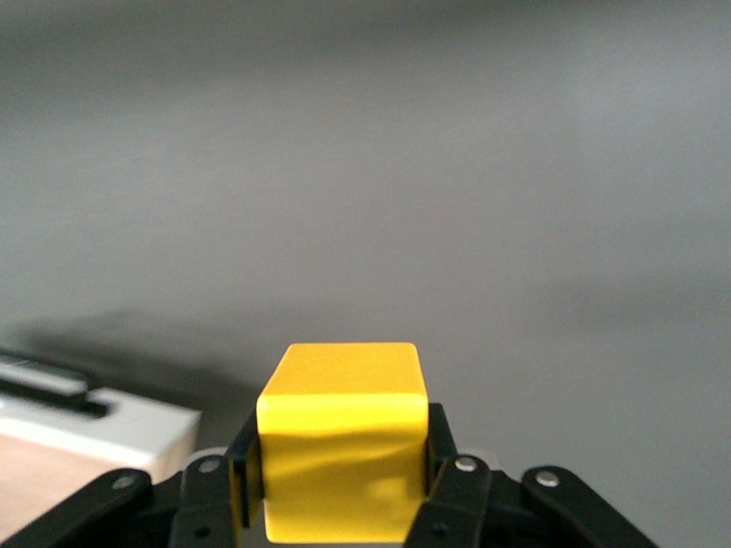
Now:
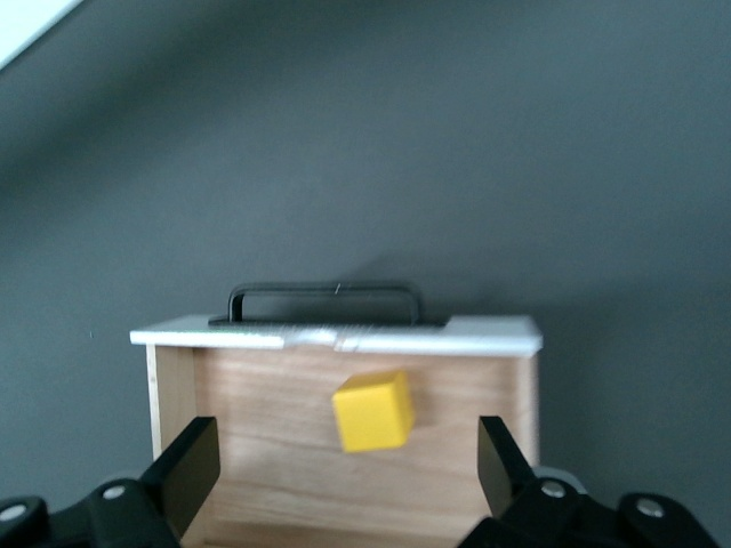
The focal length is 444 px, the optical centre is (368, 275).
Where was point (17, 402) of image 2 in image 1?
out of view
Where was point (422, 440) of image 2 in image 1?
hidden
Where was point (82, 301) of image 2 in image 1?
out of view
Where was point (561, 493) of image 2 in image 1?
on the gripper
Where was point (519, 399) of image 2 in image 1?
hidden
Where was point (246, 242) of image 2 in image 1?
out of view
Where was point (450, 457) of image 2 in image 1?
hidden
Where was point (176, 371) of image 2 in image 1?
out of view
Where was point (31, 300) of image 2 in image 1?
out of view
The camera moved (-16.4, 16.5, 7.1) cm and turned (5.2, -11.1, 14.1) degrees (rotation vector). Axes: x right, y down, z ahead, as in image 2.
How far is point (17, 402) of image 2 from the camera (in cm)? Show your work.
Same point in image 1: out of view, so can't triangulate
Depth ~ 59.8 cm
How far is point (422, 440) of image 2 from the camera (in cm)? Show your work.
Same point in image 1: hidden, so can't triangulate
Depth ~ 37.7 cm
